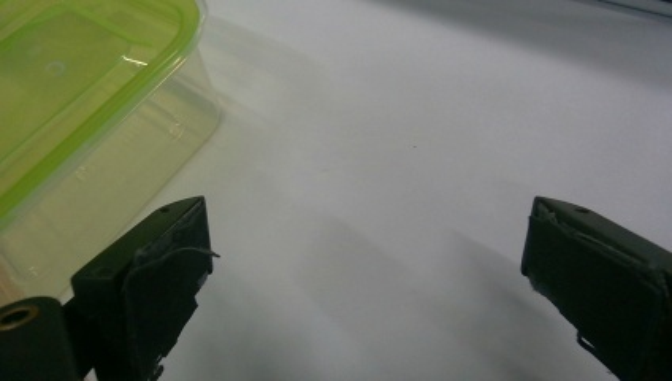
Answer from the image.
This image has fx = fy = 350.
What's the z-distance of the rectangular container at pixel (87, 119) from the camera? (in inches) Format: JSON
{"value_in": 4.1}
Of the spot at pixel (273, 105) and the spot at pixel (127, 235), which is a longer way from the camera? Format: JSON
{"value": "spot at pixel (273, 105)"}
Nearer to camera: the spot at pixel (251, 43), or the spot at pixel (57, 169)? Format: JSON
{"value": "spot at pixel (57, 169)"}
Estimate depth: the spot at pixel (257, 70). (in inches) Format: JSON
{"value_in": 6.9}
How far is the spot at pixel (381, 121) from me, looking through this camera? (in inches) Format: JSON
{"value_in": 5.9}
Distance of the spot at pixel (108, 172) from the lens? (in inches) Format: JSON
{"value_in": 6.4}
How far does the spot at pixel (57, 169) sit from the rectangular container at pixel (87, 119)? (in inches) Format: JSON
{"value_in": 0.7}
